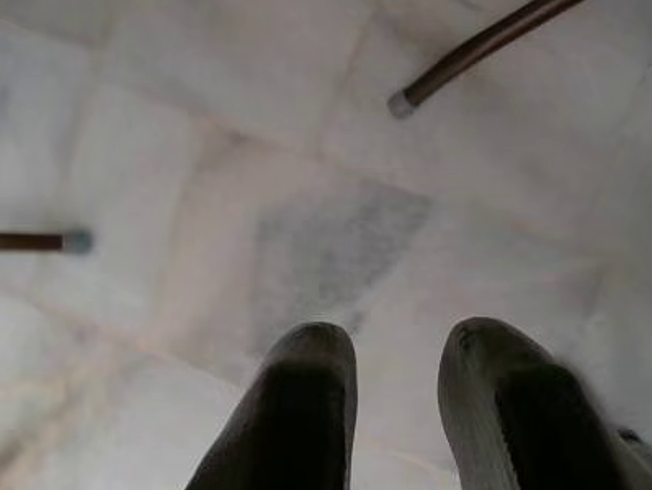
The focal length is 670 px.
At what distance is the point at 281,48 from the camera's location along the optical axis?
0.81 metres

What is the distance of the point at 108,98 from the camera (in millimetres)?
840

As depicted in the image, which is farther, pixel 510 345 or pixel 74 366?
pixel 74 366

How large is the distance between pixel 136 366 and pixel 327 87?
1.263 ft

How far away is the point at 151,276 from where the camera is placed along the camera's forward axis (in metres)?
0.77

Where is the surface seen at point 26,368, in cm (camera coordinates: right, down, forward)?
(-35.3, 14.7, 78.9)

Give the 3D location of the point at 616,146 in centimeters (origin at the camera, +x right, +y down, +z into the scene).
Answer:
(29.7, -10.0, 67.8)

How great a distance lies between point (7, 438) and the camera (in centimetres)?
77.9

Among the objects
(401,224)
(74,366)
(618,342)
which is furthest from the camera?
(74,366)

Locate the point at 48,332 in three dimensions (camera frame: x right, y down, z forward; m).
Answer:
(-0.328, 0.104, 0.792)

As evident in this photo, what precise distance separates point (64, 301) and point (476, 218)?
1.593ft

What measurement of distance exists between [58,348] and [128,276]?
0.12 metres

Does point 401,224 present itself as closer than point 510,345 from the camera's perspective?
No

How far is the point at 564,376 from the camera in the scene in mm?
76

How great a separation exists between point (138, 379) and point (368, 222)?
31.4cm

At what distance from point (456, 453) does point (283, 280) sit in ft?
2.08

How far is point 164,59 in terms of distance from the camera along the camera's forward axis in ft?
2.75

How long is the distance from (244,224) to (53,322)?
26.1 cm

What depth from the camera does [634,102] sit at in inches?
26.97

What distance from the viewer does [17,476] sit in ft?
2.52

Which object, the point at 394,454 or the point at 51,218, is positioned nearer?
the point at 394,454

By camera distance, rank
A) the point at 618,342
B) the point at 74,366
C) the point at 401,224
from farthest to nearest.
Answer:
the point at 74,366
the point at 401,224
the point at 618,342

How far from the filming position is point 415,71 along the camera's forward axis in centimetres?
74.6
